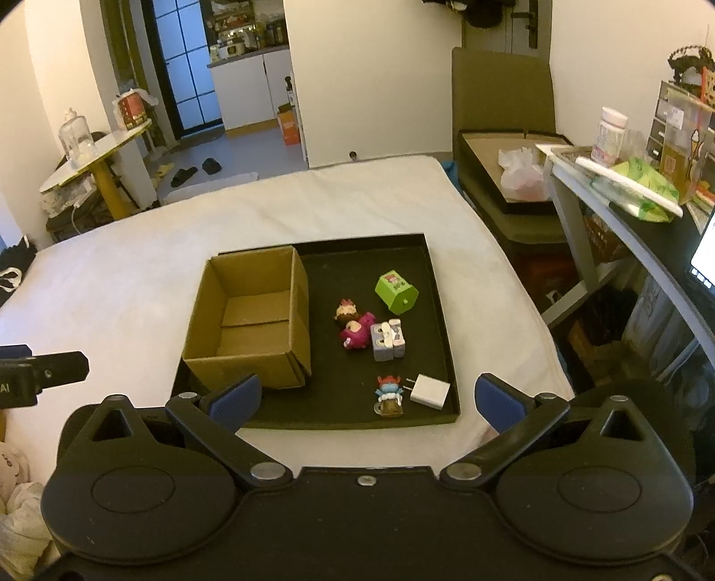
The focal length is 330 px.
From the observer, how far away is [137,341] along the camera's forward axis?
1.685ft

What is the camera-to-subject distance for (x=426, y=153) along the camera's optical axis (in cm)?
179.9

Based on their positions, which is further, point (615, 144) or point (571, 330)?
point (571, 330)

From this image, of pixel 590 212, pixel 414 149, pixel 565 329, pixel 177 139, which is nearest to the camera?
pixel 590 212

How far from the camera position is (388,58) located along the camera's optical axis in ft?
4.504

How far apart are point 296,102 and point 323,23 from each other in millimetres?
485

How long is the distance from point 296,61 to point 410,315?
4.913ft

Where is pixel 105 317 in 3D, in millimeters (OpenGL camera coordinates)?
(-577, -49, -563)

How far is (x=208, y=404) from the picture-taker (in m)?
0.084

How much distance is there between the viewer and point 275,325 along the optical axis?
1.664 ft

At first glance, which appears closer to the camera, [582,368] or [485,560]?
[485,560]

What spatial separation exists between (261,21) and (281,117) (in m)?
1.205

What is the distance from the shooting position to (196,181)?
6.493 ft

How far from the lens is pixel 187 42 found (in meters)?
2.110

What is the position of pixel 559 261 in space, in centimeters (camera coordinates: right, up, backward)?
(49.6, 8.6, -76.0)

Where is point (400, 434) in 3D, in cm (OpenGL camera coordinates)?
(4.0, -17.4, -38.7)

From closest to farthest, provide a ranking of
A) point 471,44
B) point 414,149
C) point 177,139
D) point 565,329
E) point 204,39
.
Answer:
point 565,329 → point 471,44 → point 414,149 → point 204,39 → point 177,139

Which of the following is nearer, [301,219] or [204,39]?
[301,219]

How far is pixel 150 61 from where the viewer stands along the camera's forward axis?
6.891ft

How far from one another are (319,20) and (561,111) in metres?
1.173

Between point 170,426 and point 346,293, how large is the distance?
19.01 inches

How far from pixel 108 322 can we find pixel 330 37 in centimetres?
153.2

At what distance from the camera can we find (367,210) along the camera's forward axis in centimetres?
72.5
